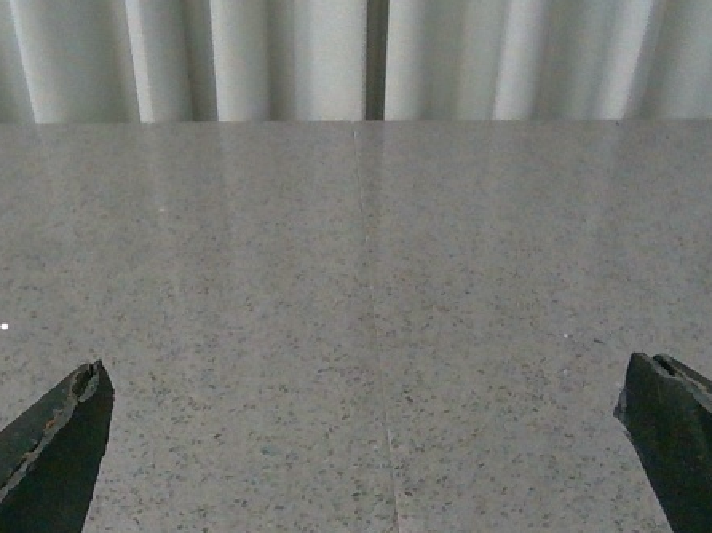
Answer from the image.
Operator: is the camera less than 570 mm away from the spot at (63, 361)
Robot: Yes.
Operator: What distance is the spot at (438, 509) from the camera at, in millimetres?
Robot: 275 mm.
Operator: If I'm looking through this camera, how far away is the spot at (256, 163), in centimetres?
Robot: 57.1 cm.
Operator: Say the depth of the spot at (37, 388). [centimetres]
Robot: 31.9 cm.
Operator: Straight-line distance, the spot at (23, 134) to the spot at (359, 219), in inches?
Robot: 15.0 in.
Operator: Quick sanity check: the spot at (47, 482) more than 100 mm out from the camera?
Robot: No.
